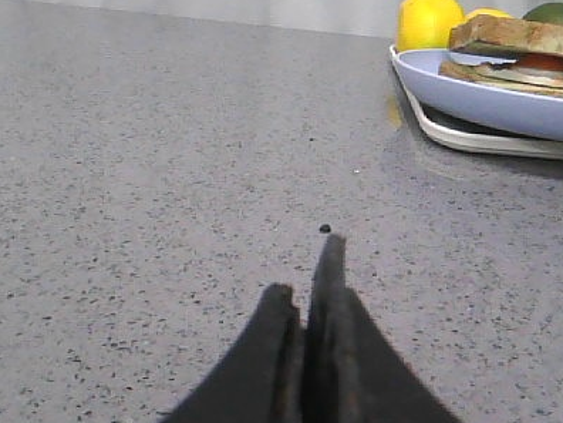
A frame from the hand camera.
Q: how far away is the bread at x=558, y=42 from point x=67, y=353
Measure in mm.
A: 365
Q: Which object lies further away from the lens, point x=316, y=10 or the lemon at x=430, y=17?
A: point x=316, y=10
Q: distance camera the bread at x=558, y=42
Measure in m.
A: 0.451
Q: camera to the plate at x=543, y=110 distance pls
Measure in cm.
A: 39.8
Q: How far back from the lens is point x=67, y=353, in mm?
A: 247
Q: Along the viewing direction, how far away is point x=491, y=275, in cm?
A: 31.4
